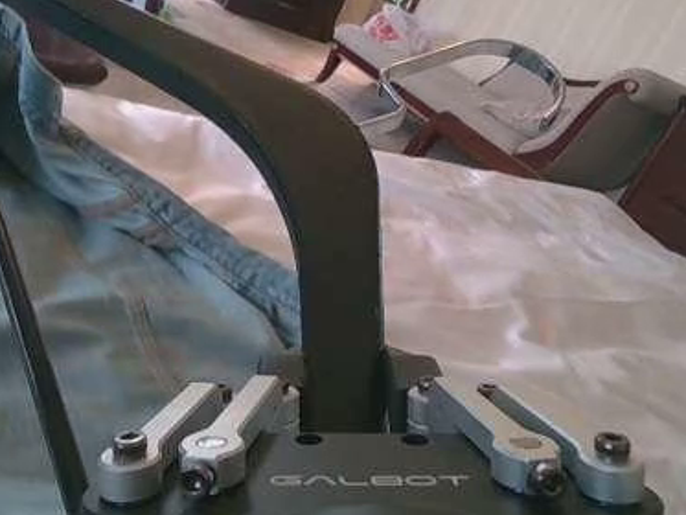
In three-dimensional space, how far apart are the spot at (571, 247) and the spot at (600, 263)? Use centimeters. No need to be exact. 6 cm
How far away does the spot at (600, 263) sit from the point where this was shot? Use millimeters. 1239 mm
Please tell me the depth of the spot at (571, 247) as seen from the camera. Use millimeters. 1282 mm
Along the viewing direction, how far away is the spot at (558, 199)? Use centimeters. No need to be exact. 150 cm
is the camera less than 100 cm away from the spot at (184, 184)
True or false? true
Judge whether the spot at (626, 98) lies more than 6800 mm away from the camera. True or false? false
